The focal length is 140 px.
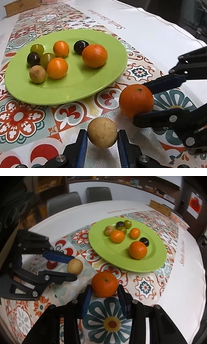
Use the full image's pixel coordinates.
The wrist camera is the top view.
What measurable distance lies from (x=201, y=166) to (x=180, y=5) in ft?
4.997

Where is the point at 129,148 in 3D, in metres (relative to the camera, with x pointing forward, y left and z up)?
(0.088, -0.019, -0.046)

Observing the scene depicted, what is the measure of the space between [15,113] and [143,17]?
0.531 meters

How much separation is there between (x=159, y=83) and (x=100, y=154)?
10.5 cm

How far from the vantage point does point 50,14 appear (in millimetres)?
524

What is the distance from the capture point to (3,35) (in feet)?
1.342

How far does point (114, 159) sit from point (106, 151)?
1.2 centimetres

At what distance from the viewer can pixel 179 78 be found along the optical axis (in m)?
0.135

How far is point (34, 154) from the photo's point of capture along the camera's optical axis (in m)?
0.123

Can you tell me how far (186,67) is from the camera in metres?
0.131

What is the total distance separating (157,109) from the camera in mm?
169

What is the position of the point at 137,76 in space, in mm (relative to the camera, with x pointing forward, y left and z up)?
(216, -55, 13)

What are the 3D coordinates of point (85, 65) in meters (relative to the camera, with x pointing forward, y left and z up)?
(0.226, 0.030, 0.032)

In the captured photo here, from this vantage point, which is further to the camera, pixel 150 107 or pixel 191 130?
pixel 150 107

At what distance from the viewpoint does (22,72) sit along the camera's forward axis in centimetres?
20.7

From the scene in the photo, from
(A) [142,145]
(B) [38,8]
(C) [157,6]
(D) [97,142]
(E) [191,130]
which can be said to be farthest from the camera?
(C) [157,6]

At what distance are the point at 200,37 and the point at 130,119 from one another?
139.1 centimetres

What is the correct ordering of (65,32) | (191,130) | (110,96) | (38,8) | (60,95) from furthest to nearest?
(38,8) > (65,32) > (110,96) > (60,95) > (191,130)

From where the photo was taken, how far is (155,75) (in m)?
0.221

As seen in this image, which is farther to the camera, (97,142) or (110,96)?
(110,96)

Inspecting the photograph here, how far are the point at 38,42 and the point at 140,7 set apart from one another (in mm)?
565

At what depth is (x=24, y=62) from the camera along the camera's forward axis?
22.7cm

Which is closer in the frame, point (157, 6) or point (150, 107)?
point (150, 107)
